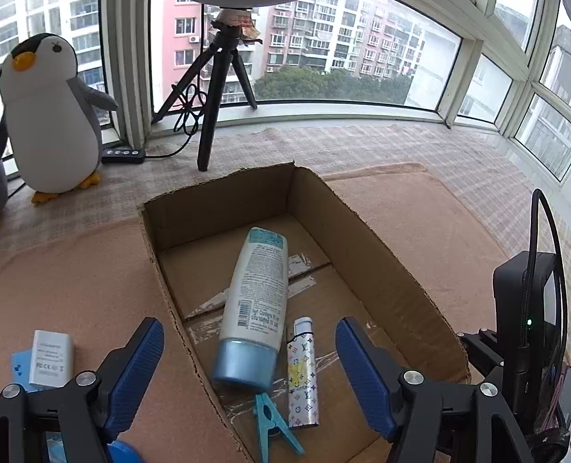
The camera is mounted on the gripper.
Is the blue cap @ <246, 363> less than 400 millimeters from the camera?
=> Yes.
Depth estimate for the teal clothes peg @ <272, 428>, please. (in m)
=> 0.152 meters.
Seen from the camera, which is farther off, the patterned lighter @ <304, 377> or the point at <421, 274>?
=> The point at <421, 274>.
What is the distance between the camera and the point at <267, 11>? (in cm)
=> 36.6 centimeters.
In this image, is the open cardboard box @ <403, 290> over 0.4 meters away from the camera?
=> No.
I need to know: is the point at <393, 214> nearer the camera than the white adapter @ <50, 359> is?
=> No.
